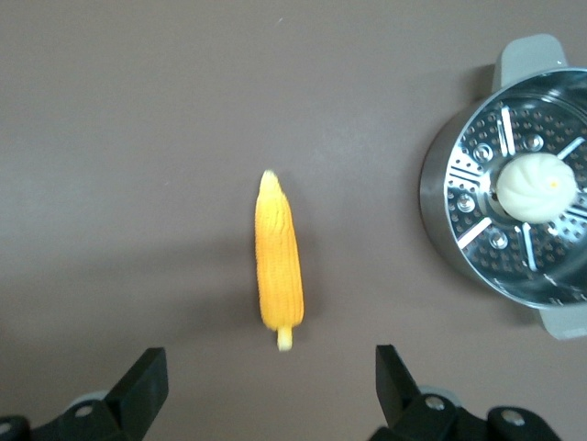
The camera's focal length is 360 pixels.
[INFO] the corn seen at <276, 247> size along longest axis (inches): 8.3
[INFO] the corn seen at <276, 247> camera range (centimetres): 39.3
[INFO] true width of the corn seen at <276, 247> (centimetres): 4.6
